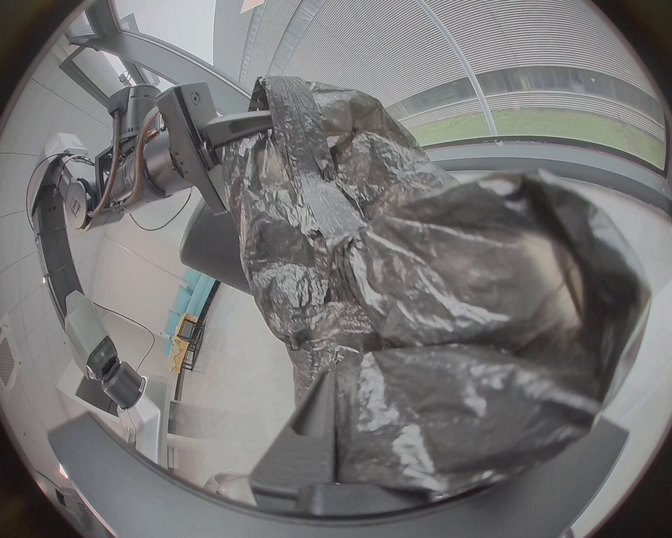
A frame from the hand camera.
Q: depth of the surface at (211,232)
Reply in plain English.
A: The camera is separated from the surface at (211,232) by 30.2 cm.
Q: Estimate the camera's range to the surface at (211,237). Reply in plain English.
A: The surface at (211,237) appears at a camera distance of 30.8 cm.
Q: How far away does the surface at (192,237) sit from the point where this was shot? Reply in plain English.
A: The surface at (192,237) has a depth from the camera of 28.9 cm.
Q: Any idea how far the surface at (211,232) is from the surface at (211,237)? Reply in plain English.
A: The 3D distance between the surface at (211,232) and the surface at (211,237) comes to 1.1 cm.
